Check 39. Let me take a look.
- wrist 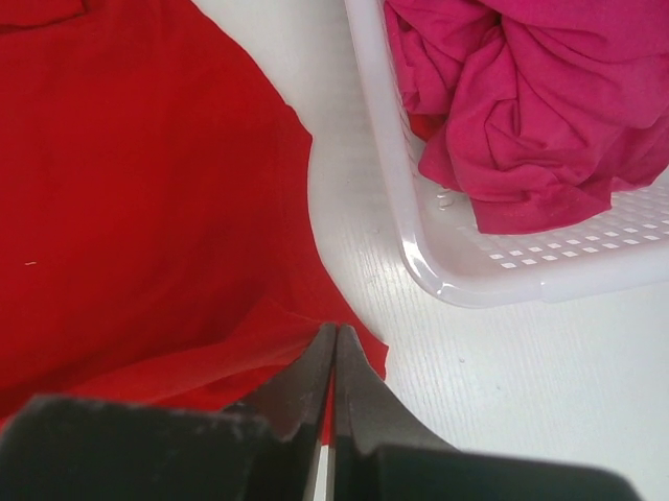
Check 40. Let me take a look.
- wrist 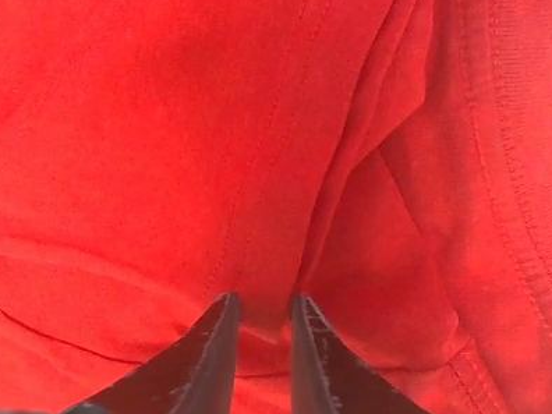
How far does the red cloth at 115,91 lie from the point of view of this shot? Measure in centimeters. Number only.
14.9
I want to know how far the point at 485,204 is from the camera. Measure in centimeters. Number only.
14.1
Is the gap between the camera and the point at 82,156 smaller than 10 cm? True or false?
false
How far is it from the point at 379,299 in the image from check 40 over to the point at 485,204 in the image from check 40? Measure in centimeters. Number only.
3.9
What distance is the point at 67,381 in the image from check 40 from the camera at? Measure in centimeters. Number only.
18.5
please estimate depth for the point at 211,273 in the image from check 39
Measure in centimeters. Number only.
28.6
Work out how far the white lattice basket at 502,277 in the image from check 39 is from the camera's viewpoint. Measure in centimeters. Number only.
19.2
